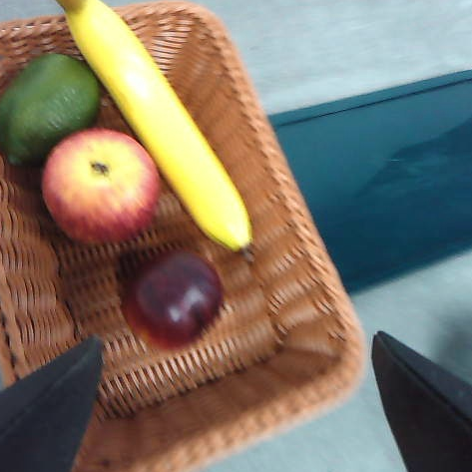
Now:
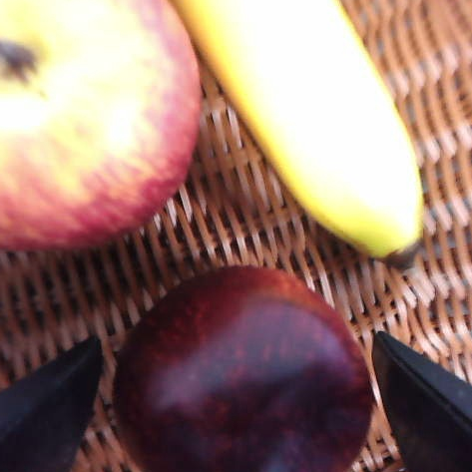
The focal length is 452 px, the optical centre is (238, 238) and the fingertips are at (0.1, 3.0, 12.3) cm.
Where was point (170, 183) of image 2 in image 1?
[147, 212]
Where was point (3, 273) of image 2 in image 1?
[71, 267]
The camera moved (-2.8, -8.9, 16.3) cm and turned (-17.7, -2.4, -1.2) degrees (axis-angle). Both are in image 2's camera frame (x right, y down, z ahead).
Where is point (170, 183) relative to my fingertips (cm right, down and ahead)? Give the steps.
Match in image 1: (147, 212)
Lens distortion: small
Corrected for the turn = (147, 212) rotated by (17.7, 2.4, 1.2) degrees = (163, 63)
Disparity in y = 63 − 183 = -120 px
Pixels from centre = 63 − 238 = -175 px
Depth = (focal length × move down − pixels from centre × move ahead) ÷ disparity = (452 × (-8.9) − (-175) × 16.3) ÷ (-120) = (-4022.8 − (-2852.5)) ÷ (-120) = -1170.3 ÷ (-120) = 9.8 cm
Right of the camera = (x − centre x) × depth ÷ focal length = (170 − 238) × 9.8 ÷ 452 = -1.5 cm
Down from the camera = (y − centre y) × depth ÷ focal length = (183 − 238) × 9.8 ÷ 452 = -1.2 cm
From the fingertips = (right, down, depth) − fingertips = (-1.5, -1.2, 9.8) − (0.1, 3.0, 12.3) = (-1.6, -4.2, -2.5) cm
Between the fingers? no
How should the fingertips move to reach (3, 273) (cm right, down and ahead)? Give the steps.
Match in image 1: (71, 267)
Lens distortion: small
Corrected for the turn = (71, 267) rotated by (17.7, 2.4, 1.2) degrees = (89, 122)
Disparity in y = 122 − 273 = -151 px
Pixels from centre = 122 − 238 = -116 px
Depth = (focal length × move down − pixels from centre × move ahead) ÷ disparity = (452 × (-8.9) − (-116) × 16.3) ÷ (-151) = (-4022.8 − (-1890.8)) ÷ (-151) = -2132 ÷ (-151) = 14.1 cm
Right of the camera = (x − centre x) × depth ÷ focal length = (3 − 238) × 14.1 ÷ 452 = -7.3 cm
Down from the camera = (y − centre y) × depth ÷ focal length = (273 − 238) × 14.1 ÷ 452 = 1.1 cm
From the fingertips = (right, down, depth) − fingertips = (-7.3, 1.1, 14.1) − (0.1, 3.0, 12.3) = (-7.4, -1.9, 1.8) cm
Between the fingers? no
